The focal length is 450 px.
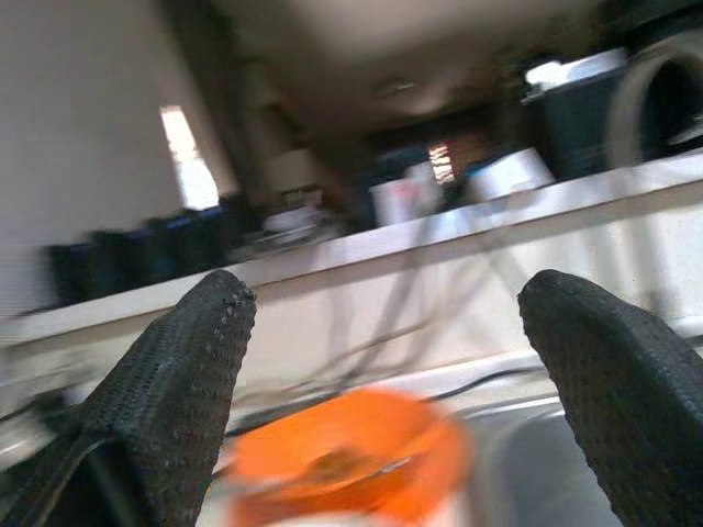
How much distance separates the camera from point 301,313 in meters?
0.618

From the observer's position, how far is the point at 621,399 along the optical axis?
0.224ft

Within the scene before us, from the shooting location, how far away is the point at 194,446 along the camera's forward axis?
0.233 ft

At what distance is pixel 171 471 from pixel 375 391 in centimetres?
43.1

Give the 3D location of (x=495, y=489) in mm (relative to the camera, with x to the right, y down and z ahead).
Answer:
(120, 192, 375)

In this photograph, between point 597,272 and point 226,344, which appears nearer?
point 226,344

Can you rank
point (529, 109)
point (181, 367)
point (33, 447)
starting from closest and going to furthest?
1. point (181, 367)
2. point (33, 447)
3. point (529, 109)

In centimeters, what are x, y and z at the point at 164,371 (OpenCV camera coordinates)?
(-2.8, 1.6, 6.5)

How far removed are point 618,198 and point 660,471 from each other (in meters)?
0.551

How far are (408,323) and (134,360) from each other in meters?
0.542

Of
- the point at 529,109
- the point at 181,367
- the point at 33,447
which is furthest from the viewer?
the point at 529,109

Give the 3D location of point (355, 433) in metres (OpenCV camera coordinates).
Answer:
(0.000, 0.176, 0.459)

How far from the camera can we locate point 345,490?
1.032ft

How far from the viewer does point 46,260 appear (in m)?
0.746

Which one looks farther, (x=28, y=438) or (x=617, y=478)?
(x=28, y=438)

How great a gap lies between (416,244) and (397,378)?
0.607 feet

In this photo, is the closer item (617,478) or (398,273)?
(617,478)

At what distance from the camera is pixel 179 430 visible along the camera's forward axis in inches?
2.61

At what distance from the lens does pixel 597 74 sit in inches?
24.84

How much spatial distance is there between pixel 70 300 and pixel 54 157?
31.9 cm

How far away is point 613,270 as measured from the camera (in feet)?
1.806

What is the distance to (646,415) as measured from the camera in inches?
2.47

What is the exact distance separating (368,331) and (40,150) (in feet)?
2.409
